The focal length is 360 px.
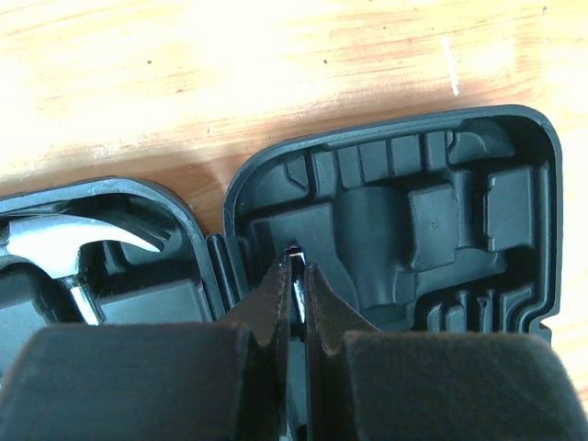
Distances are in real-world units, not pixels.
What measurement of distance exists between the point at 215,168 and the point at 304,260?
0.06m

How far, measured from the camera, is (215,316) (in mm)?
142

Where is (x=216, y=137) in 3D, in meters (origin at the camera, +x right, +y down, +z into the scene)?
(-0.035, -0.037, 0.152)

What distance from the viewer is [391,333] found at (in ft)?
0.11

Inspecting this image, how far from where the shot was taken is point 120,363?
1.25 inches

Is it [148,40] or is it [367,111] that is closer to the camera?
[148,40]

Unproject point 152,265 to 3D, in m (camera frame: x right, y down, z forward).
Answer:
(-0.063, 0.018, 0.154)

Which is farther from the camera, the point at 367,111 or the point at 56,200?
the point at 367,111

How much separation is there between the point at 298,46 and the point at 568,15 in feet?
0.42

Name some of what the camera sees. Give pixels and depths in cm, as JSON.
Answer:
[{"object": "black tool case", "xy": [441, 220], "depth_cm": 15.6}]

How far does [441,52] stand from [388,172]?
59 mm

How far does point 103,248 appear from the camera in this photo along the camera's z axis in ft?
0.48

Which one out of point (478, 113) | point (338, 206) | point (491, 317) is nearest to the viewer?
point (478, 113)

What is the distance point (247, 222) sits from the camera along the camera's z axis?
150 millimetres

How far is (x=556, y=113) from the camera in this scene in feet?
0.59

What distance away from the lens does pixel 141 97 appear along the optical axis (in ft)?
0.46

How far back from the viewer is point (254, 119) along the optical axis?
15.3 centimetres

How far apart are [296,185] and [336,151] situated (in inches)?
0.89
